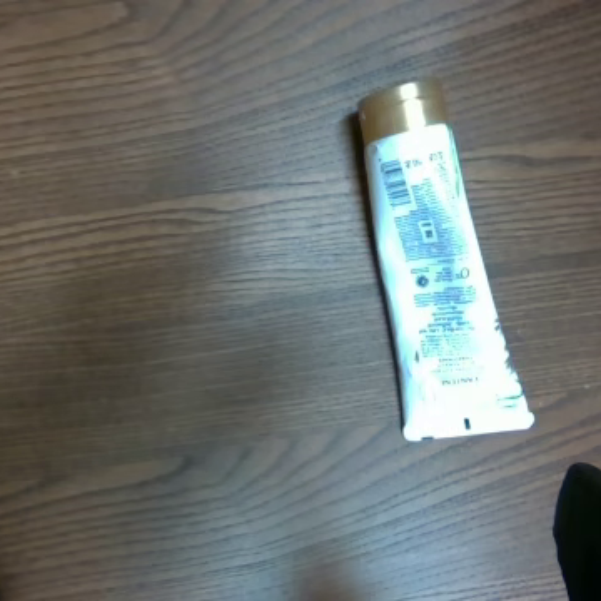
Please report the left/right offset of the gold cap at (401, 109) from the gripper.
7.6 cm right, approximately.
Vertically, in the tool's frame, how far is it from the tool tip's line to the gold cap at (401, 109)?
Shift 3.7 cm up to line up.
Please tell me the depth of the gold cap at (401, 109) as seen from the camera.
29.3 cm or so.
